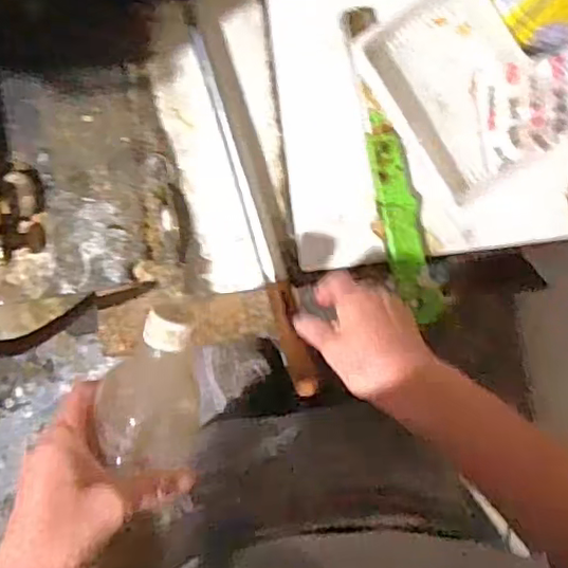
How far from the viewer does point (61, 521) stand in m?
0.38

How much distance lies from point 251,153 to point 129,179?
11.4cm

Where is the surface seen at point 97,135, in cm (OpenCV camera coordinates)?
(-17.0, -13.9, 57.2)

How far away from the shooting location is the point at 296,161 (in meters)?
0.58

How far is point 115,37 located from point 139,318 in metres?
0.36

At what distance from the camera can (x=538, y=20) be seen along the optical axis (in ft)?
1.61

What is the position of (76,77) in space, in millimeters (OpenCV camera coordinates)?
(-189, -192, 566)

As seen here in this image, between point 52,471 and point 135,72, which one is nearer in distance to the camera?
point 52,471

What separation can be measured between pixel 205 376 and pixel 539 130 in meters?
0.84

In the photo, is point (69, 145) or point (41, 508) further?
point (69, 145)

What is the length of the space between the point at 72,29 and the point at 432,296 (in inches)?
17.16

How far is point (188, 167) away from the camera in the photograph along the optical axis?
0.58 meters

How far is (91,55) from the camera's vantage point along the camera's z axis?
0.62 metres

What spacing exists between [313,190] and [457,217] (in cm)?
13.9

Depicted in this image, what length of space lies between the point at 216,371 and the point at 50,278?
647 mm

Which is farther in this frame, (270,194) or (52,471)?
(270,194)

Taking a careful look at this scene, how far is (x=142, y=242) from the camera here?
58.1 centimetres

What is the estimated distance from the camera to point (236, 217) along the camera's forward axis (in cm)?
59.3

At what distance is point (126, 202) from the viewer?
57.6cm

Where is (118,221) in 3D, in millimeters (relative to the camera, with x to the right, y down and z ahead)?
(-149, -60, 577)

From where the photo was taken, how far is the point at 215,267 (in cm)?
59.0
